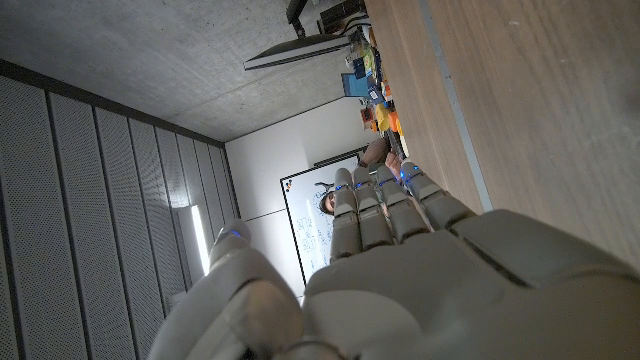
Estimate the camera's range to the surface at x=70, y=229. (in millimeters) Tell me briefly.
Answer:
In camera coordinates, the surface at x=70, y=229 has a depth of 1167 millimeters.
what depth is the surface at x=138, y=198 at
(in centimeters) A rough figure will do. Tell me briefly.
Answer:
From the viewpoint of this photo, the surface at x=138, y=198 is 154 centimeters away.
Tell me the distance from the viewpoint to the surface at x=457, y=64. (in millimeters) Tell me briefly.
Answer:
The surface at x=457, y=64 has a depth from the camera of 226 millimeters.
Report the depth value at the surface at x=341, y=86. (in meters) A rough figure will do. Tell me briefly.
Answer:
The distance between the lens and the surface at x=341, y=86 is 2.20 meters.
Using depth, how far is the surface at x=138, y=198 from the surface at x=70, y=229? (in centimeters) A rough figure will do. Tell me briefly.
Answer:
The 3D distance between the surface at x=138, y=198 and the surface at x=70, y=229 comes to 40 centimeters.
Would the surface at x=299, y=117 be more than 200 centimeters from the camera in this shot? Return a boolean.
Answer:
true
